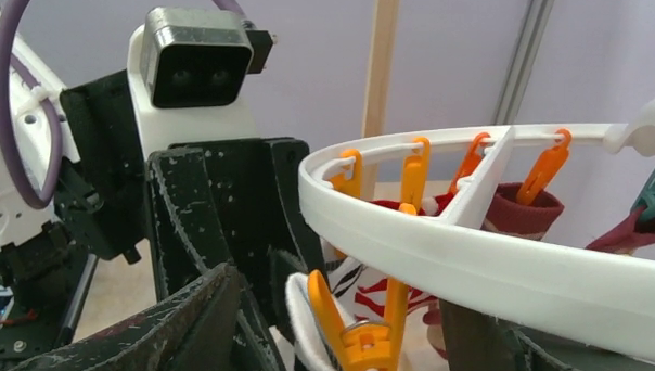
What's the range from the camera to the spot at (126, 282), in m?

0.708 meters

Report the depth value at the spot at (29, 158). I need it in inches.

13.4 inches

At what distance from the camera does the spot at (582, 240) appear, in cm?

70.6 centimeters

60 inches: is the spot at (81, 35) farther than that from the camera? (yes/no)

No

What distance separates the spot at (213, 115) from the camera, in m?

0.236 meters

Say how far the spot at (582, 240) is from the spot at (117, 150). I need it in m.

0.681 meters

